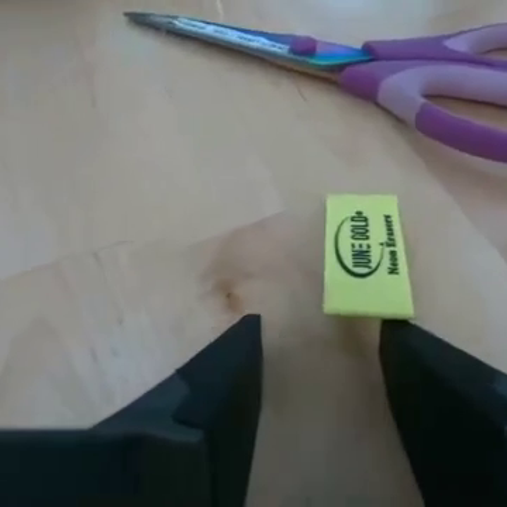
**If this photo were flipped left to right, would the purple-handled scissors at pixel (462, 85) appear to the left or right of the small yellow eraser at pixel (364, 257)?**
left

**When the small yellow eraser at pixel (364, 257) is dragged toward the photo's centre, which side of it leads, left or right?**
left

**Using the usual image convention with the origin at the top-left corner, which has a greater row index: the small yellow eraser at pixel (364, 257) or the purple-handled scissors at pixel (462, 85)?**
the small yellow eraser

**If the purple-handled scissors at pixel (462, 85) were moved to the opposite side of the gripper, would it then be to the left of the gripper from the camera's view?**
yes

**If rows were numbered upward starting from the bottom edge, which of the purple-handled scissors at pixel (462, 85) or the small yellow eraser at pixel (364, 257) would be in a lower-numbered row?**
the small yellow eraser

